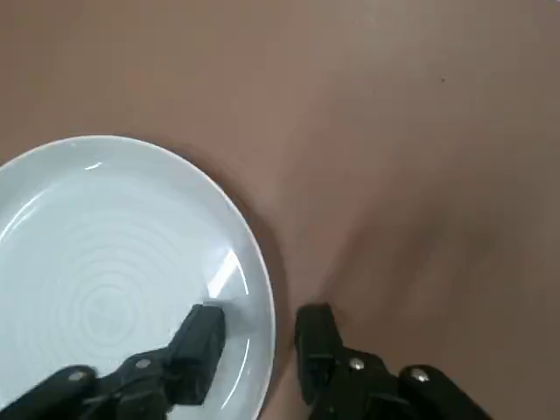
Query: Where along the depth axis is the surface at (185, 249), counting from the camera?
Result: Somewhere near 17.4 centimeters.
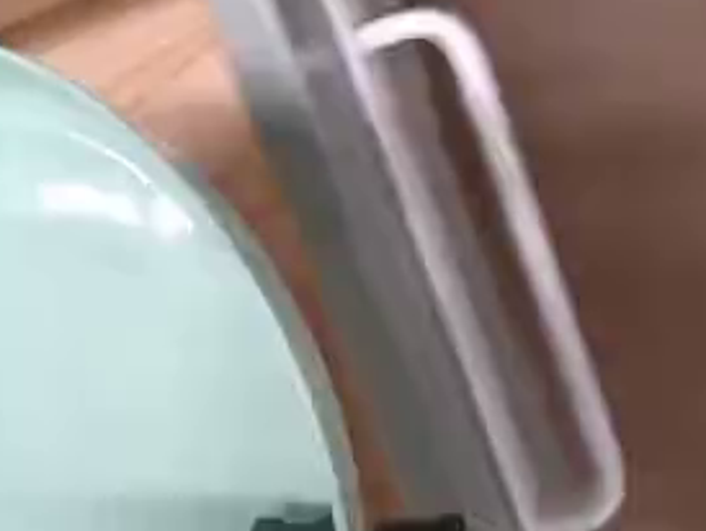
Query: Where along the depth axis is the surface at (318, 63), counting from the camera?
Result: Somewhere near 25.4 centimeters.
